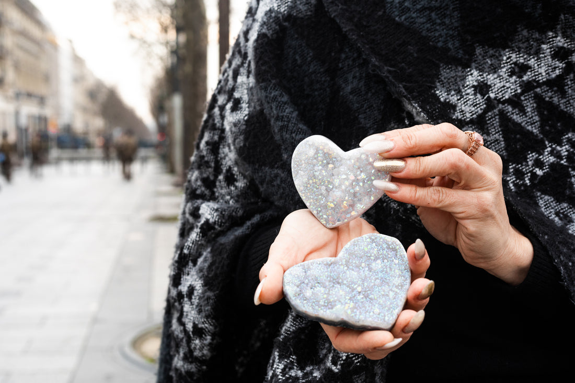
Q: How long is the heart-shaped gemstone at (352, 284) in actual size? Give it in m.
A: about 0.092 meters
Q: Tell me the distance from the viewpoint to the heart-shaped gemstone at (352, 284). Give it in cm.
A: about 57.3 centimeters
